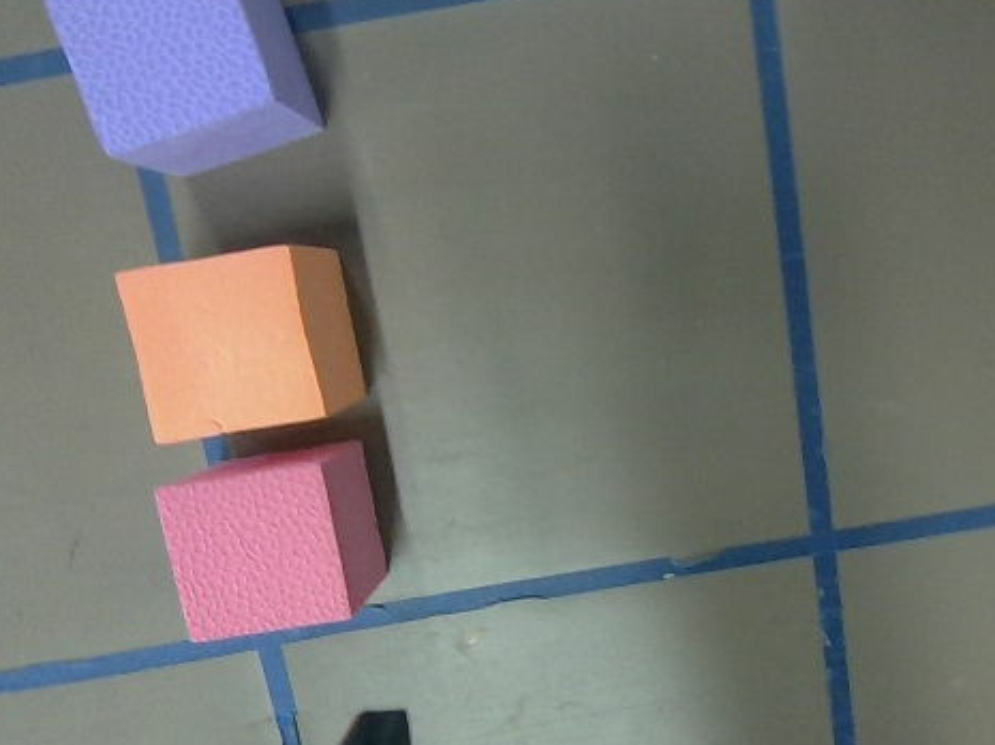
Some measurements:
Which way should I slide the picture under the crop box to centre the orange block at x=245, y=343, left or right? Right.
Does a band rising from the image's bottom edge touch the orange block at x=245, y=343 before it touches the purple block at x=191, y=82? Yes.
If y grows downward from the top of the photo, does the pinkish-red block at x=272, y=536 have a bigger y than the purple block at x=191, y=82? Yes.
